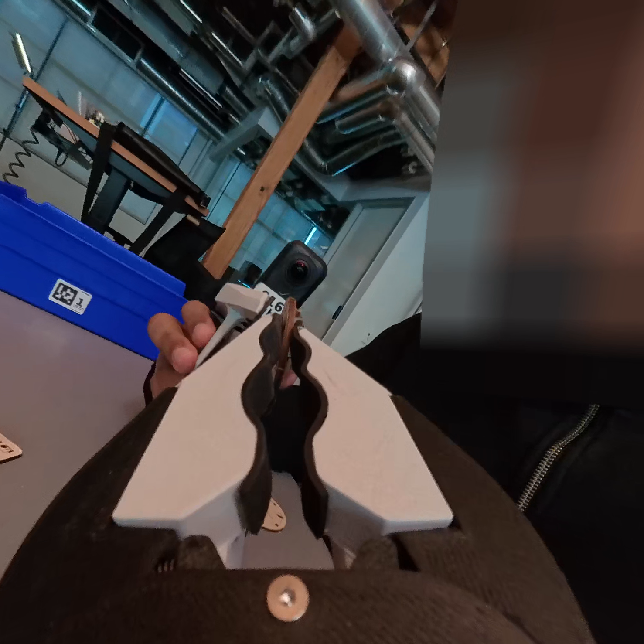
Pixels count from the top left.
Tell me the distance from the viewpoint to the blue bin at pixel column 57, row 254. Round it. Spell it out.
Forty centimetres

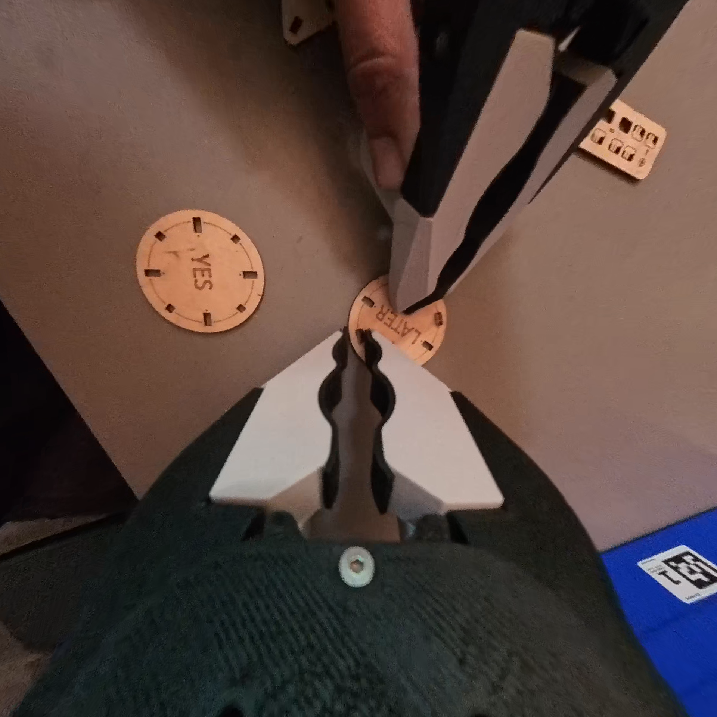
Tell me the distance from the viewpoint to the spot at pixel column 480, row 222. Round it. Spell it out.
Twelve centimetres

